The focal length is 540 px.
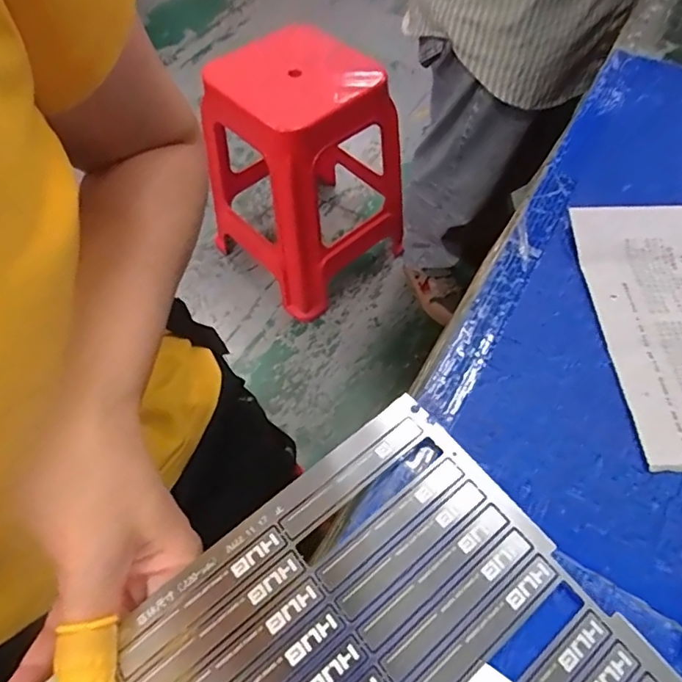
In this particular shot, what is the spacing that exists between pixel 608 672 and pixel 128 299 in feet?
0.88

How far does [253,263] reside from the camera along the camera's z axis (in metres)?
1.39

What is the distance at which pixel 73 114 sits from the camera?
27.9 centimetres

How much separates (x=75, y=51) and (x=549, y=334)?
26.1 cm

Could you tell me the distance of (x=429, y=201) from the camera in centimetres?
104.2

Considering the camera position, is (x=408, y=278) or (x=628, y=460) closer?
(x=628, y=460)

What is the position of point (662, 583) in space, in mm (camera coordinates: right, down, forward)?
(134, 101, 220)

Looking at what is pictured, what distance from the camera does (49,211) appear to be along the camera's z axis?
0.21 metres

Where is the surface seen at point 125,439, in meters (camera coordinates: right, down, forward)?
(-0.094, 0.043, 0.240)

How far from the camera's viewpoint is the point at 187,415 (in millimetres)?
395

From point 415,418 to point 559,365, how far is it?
0.08 metres

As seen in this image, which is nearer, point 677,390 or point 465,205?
point 677,390

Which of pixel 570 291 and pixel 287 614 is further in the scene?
pixel 570 291

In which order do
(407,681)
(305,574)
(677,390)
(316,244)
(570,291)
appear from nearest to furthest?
(407,681)
(305,574)
(677,390)
(570,291)
(316,244)

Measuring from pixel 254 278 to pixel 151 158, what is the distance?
109.8 centimetres

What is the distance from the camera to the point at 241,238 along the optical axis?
122.5 cm

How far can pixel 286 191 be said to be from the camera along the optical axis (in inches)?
40.05

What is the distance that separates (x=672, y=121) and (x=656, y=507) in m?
0.30

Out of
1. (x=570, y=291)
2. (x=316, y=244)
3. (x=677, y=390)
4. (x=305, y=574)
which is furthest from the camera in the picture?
(x=316, y=244)

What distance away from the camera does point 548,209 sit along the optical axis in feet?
1.10

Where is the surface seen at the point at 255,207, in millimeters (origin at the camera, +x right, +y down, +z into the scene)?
(-231, -363, 1453)

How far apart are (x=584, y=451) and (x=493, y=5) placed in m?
0.65

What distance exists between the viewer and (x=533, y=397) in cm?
26.3
